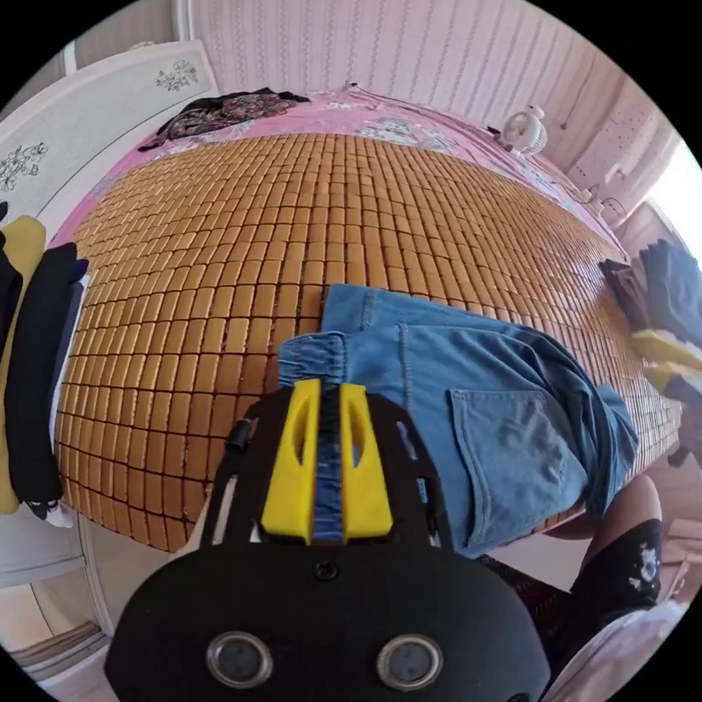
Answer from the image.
the bamboo mat at <264, 220> or the point at <439, 185> in front ... the bamboo mat at <264, 220>
straight-line distance the point at <203, 426> to the bamboo mat at <264, 220> ... 31.9 cm
3D distance between the point at <439, 185> and the point at <427, 278> ... 34.6 cm
more remote of the point at <242, 517> and the point at <351, 185> ... the point at <351, 185>
farther target (the point at <203, 426>, the point at <427, 278>) ... the point at <427, 278>
distance from the point at <242, 517> to the point at <253, 396> ... 18.6 cm
